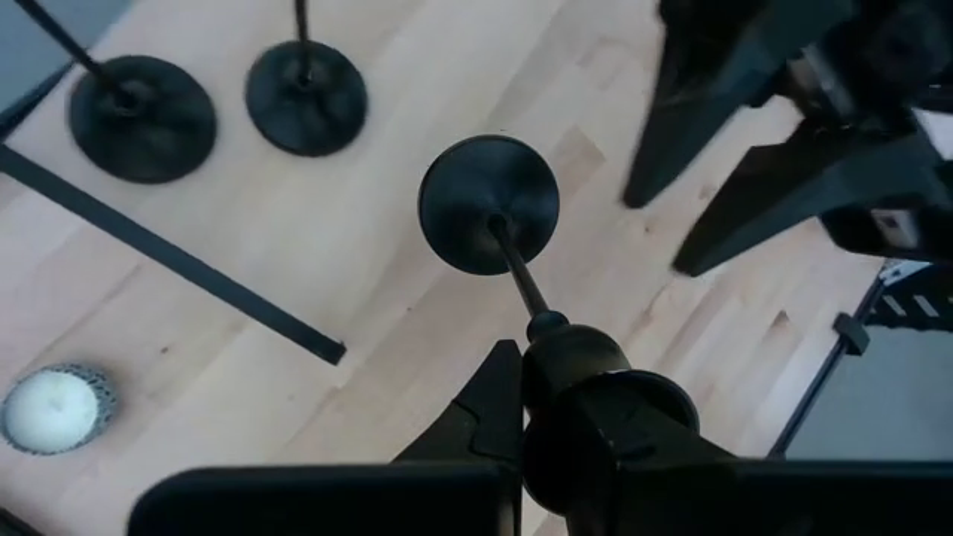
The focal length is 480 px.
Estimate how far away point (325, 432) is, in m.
0.415
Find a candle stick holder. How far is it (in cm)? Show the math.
Location: (306, 91)
Edges: (271, 50), (343, 148)
Size in the image = sqrt((343 - 271)**2 + (148 - 50)**2) = 122 px
Actual size ~ 6.6 cm
Depth = focal length * actual size / size in the image = 480 * 6.6 / 122 = 26.0 cm
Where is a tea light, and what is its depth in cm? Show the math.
Location: (61, 401)
Edges: (58, 365), (58, 453)
Size in the image = 453 - 365 = 88 px
Actual size ~ 6.1 cm
Depth = focal length * actual size / size in the image = 480 * 6.1 / 88 = 33.3 cm
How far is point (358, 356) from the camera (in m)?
0.426
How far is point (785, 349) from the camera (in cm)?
56.6
